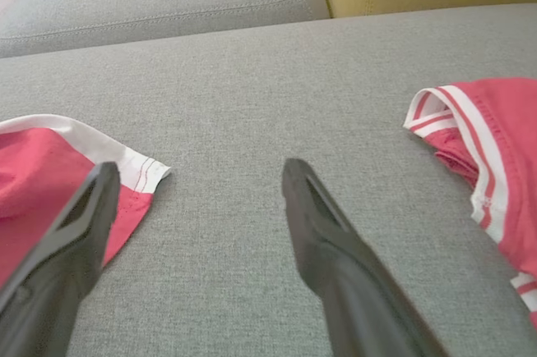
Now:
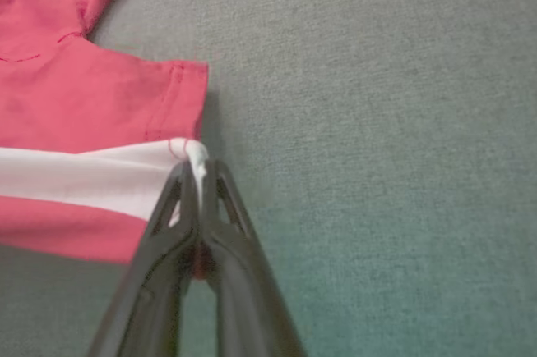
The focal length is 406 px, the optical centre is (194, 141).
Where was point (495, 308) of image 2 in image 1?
out of view
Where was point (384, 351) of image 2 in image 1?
out of view
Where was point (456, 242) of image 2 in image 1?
out of view
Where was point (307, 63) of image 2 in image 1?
out of view
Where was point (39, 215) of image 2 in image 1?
out of view
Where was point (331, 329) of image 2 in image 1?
out of view
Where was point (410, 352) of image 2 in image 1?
out of view
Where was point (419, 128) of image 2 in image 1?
out of view
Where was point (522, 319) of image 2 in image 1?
out of view
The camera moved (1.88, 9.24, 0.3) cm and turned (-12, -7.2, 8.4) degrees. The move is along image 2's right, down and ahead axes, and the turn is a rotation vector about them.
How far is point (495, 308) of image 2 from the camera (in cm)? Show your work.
Same point in image 1: out of view, so can't triangulate
Depth ≈ 12.7 cm
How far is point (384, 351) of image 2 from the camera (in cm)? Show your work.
Same point in image 1: out of view, so can't triangulate
Depth ≈ 13.4 cm
